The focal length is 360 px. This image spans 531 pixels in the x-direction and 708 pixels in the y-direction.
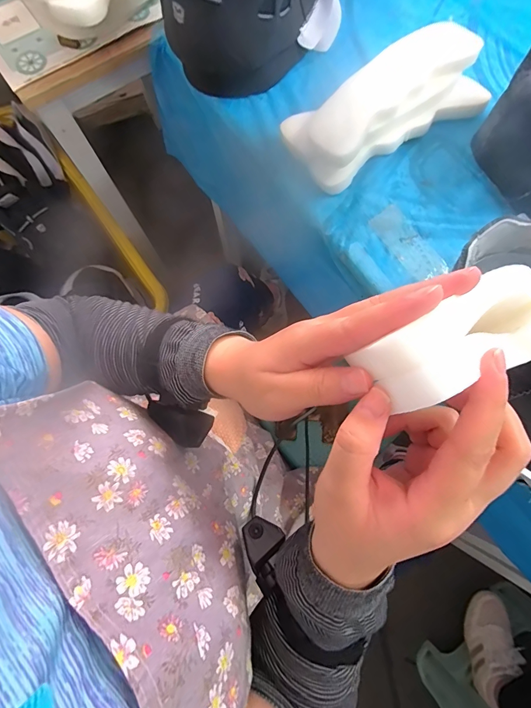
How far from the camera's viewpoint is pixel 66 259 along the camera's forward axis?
113.2 centimetres

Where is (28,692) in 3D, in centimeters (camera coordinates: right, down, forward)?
(-10.4, 14.8, 16.6)

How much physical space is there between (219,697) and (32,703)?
0.350ft

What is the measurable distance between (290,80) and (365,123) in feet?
0.511

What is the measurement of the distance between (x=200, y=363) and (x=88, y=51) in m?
0.544

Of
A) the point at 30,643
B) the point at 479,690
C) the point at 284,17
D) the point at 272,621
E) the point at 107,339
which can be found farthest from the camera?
the point at 479,690

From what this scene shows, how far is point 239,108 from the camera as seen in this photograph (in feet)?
1.591

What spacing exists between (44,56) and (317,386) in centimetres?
63.0

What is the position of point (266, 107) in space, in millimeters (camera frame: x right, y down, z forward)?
(3, -343, 480)

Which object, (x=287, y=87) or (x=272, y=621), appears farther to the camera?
(x=287, y=87)

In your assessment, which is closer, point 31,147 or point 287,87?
point 287,87

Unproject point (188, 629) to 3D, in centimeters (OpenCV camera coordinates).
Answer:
(-4.7, 16.7, 22.4)

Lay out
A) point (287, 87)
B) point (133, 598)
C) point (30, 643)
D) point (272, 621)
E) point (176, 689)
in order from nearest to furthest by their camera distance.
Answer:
1. point (30, 643)
2. point (176, 689)
3. point (133, 598)
4. point (272, 621)
5. point (287, 87)

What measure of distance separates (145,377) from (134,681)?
7.70 inches

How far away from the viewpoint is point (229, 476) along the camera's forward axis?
0.384 metres

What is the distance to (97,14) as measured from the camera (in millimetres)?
415

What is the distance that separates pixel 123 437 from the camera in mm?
277

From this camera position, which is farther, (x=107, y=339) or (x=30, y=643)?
(x=107, y=339)

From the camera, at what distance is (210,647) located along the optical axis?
226 mm

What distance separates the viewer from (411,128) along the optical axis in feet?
1.446

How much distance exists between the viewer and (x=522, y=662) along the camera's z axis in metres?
0.794

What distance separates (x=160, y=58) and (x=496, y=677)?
4.487 feet

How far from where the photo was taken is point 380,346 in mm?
163
